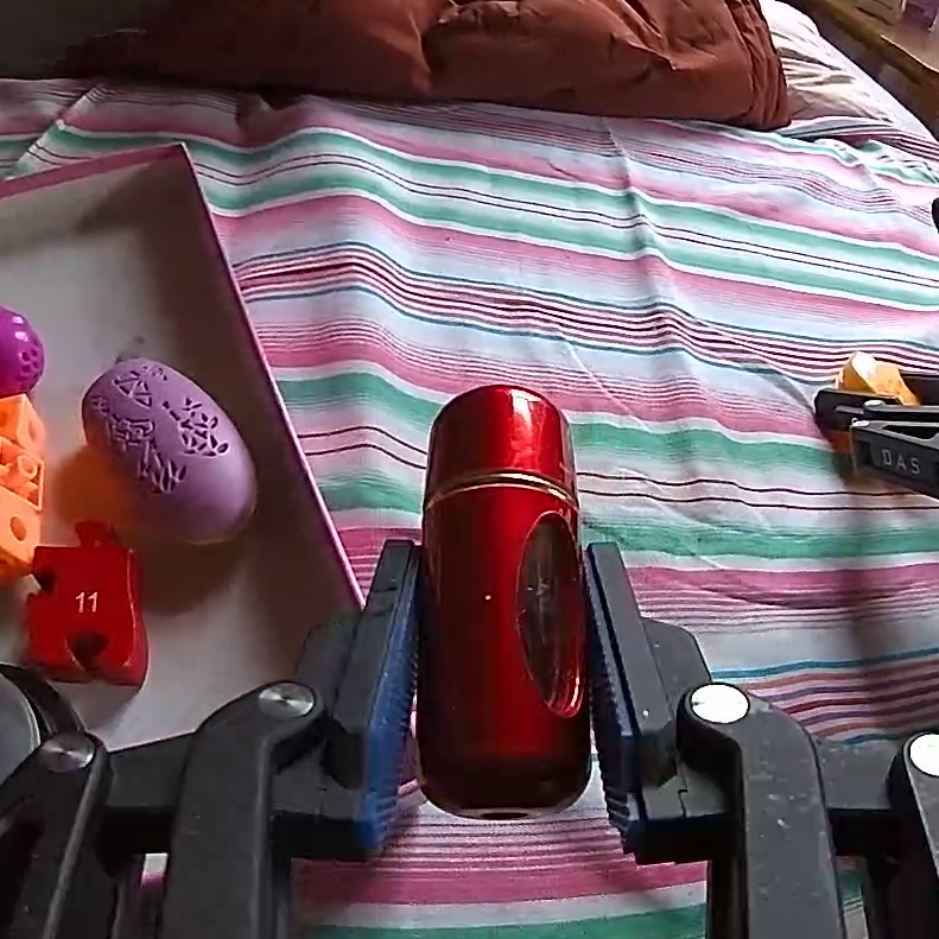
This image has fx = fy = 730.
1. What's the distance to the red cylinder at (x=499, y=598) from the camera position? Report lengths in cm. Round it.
10 cm
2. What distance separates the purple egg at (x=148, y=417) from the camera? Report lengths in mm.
199 mm
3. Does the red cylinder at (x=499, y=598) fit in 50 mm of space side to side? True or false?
True
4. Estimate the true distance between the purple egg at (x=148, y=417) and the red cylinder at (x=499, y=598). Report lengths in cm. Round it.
14 cm
